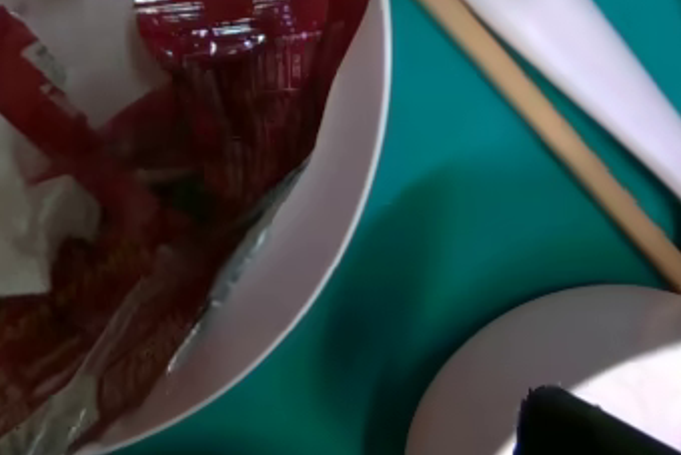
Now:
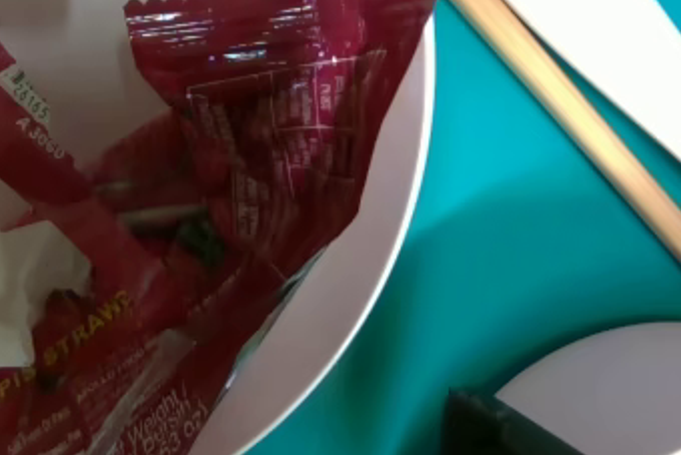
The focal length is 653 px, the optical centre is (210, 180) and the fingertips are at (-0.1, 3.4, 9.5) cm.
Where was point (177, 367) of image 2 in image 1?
[172, 291]
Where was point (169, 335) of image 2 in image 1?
[163, 250]
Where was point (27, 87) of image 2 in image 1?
[48, 58]
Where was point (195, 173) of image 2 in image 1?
[190, 133]
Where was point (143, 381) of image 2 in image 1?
[140, 293]
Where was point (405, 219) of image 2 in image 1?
[369, 179]
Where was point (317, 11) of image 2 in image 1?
out of view
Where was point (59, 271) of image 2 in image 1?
[73, 219]
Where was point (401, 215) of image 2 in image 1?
[366, 174]
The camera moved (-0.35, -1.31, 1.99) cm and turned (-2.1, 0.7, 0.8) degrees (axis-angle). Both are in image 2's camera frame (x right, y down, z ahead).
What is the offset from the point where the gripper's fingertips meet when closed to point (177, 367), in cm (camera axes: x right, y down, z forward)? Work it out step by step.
Same point in image 1: (172, 291)
Lens distortion: small
With the camera's turn undone = (172, 291) rotated by (2.1, -0.7, -0.8) degrees = (166, 267)
Disparity in y = 267 − 367 = -100 px
Pixels from centre = 267 − 180 = 87 px
Depth = (focal length × move down − pixels from centre × move ahead) / disparity = (653 × (-1.31) − 87 × 1.99) / (-100) = (-855.43 − 173.13) / (-100) = -1028.56 / (-100) = 10.3 cm
Right of the camera = (x − centre x) × depth / focal length = (177 − 210) × 10.3 / 653 = -0.5 cm
Down from the camera = (y − centre y) × depth / focal length = (367 − 180) × 10.3 / 653 = 2.9 cm
Offset = (right, down, depth) − fingertips = (-0.5, 2.9, 10.3) − (-0.1, 3.4, 9.5) = (-0.4, -0.5, 0.8) cm
Is that point where the fingertips would close? maybe
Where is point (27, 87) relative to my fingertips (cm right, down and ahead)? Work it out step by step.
Same point in image 1: (48, 58)
Lens distortion: small
With the camera's turn undone = (48, 58) rotated by (2.1, -0.7, -0.8) degrees = (36, 35)
Disparity in y = 35 − 87 = -52 px
Pixels from centre = 35 − 180 = -145 px
Depth = (focal length × move down − pixels from centre × move ahead) / disparity = (653 × (-1.31) − (-145) × 1.99) / (-52) = (-855.43 − (-288.55)) / (-52) = -566.88 / (-52) = 10.9 cm
Right of the camera = (x − centre x) × depth / focal length = (27 − 210) × 10.9 / 653 = -3.1 cm
Down from the camera = (y − centre y) × depth / focal length = (87 − 180) × 10.9 / 653 = -1.6 cm
Offset = (right, down, depth) − fingertips = (-3.1, -1.6, 10.9) − (-0.1, 3.4, 9.5) = (-3.0, -5.0, 1.4) cm
Is that point where the fingertips would close? no
